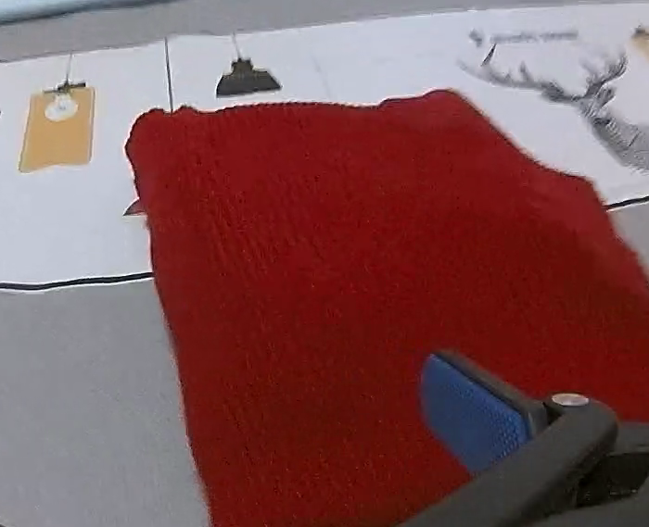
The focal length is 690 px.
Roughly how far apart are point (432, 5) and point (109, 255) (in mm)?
449

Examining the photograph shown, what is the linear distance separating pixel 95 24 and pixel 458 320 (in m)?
0.537

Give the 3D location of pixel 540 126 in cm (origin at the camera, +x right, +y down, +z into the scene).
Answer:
(17.8, -10.6, 53.7)

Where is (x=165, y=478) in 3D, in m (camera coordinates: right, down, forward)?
(-0.074, 0.107, 0.321)

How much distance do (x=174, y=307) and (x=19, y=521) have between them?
0.133 meters

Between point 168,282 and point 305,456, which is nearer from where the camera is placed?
point 305,456

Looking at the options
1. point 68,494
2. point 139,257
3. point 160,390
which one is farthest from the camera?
point 139,257

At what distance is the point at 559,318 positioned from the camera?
0.297m

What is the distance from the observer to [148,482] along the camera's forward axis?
319 millimetres

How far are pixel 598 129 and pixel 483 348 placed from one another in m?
0.331

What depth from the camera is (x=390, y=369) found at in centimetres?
27.9

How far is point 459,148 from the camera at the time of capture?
38.6cm

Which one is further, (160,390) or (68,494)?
(160,390)

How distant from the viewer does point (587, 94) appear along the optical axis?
1.877ft

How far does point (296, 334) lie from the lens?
0.950ft

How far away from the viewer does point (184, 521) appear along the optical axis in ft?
1.000

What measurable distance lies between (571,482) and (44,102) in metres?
0.568

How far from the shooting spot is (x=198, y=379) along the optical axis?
29.1 centimetres

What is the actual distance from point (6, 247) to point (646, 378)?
0.389 m

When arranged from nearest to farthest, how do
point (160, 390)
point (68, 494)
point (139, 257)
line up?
point (68, 494)
point (160, 390)
point (139, 257)

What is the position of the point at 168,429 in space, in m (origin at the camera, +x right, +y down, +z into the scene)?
(-0.077, 0.086, 0.341)

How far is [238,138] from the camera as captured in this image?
394 millimetres

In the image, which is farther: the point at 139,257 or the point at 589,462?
the point at 139,257
